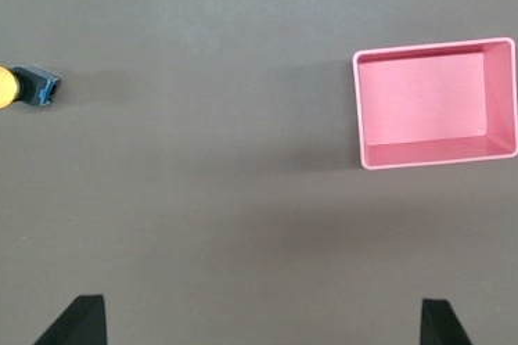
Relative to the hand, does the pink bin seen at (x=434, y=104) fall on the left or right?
right
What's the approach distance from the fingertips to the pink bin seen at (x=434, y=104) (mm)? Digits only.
392
